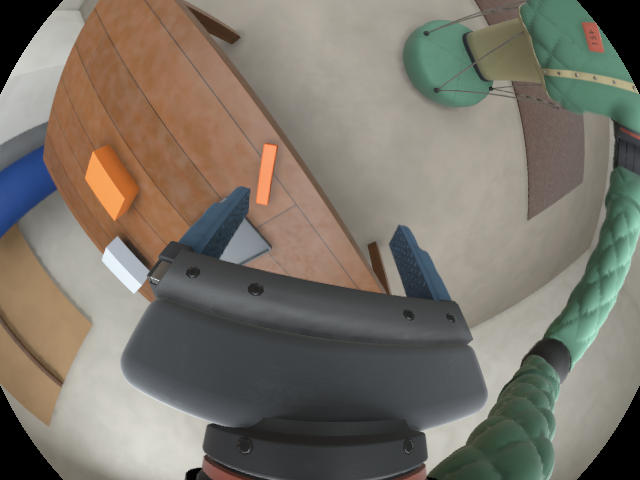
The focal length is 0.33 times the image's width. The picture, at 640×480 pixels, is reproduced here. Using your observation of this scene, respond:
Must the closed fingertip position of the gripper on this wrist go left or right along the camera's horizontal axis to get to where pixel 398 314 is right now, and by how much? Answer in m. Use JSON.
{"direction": "right", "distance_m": 0.023}

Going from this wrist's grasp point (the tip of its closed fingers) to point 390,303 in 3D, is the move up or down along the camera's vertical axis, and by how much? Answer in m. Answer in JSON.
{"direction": "down", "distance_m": 0.038}

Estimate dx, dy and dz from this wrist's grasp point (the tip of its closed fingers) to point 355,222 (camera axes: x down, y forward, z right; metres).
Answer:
(-0.105, 1.306, 0.244)

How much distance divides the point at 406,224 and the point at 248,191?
147.7 cm

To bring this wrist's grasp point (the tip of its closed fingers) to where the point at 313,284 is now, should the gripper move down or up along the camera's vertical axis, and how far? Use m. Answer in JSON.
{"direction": "down", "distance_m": 0.031}

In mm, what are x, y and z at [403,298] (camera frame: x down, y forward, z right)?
(21, 70, 30)

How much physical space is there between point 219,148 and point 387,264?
61.29 inches

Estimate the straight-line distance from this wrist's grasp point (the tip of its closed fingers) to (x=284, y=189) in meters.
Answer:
0.300

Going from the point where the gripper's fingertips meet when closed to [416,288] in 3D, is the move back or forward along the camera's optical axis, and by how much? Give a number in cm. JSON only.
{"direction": "back", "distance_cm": 4.1}

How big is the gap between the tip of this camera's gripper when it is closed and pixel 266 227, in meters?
0.356

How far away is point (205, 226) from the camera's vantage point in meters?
0.093

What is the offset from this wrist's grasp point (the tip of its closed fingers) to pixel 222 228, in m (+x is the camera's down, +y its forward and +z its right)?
(0.010, -0.050, -0.054)

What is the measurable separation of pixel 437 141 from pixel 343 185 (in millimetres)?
681

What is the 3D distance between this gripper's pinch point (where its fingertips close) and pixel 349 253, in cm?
37.8

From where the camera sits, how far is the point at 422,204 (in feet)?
4.418

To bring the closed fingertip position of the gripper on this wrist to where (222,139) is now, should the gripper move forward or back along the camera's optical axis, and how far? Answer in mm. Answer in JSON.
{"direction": "forward", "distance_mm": 212}

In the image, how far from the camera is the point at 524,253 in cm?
155.8

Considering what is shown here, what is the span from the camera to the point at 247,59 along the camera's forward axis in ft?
2.769

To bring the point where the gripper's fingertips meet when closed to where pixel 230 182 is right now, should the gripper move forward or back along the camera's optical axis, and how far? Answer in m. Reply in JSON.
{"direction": "forward", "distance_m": 0.268}

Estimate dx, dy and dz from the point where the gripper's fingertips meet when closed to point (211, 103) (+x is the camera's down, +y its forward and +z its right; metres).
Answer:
(-0.252, 0.166, -0.216)
